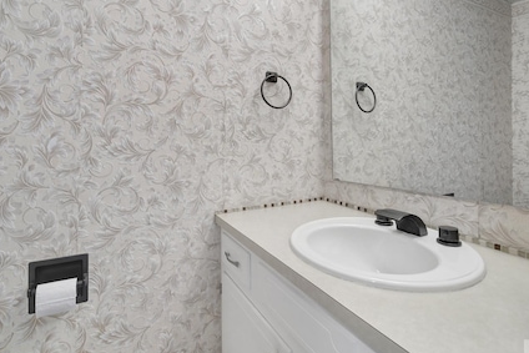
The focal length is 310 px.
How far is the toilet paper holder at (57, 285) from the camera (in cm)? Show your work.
Edges: (58, 257), (58, 315)
Physical size ≈ 19.1 cm
Apparent size = 315 - 257 = 58 px
Distance = focal length · physical size / apparent size = 310 · 19.1 / 58 = 102.1 cm
